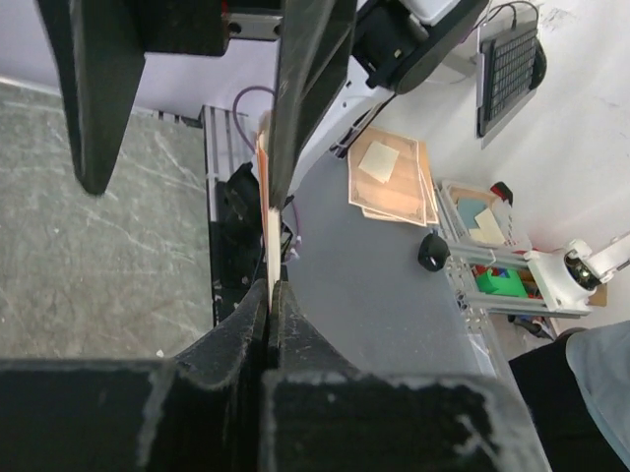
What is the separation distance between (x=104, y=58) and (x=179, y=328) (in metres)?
0.473

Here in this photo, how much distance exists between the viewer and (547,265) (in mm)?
1015

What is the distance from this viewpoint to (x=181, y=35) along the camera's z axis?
18.0cm

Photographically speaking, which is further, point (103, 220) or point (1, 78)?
point (1, 78)

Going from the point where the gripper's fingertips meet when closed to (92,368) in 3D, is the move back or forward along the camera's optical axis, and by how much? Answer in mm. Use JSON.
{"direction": "back", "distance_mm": 116}

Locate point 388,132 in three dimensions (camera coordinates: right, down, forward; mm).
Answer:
(177, -253, 1049)

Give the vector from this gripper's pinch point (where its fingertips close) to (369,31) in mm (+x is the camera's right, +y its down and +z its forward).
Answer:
(72, -235, 306)

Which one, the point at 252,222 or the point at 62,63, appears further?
the point at 252,222

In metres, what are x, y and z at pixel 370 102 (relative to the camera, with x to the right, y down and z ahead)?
(0.062, -0.151, 0.486)

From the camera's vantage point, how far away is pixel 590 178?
74.63 inches

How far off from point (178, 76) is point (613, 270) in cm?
98.8

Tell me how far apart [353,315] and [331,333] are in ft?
0.206

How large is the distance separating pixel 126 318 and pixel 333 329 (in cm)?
31.3

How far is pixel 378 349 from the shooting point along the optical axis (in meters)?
0.708

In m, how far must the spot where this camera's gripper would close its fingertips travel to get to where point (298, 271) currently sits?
0.567

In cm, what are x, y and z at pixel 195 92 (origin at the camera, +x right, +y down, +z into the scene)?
(-22.8, -27.2, 79.5)

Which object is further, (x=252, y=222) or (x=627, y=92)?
(x=627, y=92)

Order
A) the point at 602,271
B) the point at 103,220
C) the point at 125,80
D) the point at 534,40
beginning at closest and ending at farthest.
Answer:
the point at 125,80, the point at 103,220, the point at 534,40, the point at 602,271

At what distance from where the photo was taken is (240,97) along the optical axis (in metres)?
0.826

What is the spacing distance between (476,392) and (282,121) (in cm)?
11.3

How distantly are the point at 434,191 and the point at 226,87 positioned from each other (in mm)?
574

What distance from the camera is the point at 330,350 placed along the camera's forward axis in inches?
3.41

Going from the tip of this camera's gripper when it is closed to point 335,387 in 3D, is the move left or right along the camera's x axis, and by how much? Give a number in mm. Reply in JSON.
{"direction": "right", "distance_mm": 16}

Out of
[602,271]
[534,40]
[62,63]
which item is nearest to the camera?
[62,63]

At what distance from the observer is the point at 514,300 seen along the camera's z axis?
3.067 ft

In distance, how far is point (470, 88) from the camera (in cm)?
120.9

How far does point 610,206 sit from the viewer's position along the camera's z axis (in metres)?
2.175
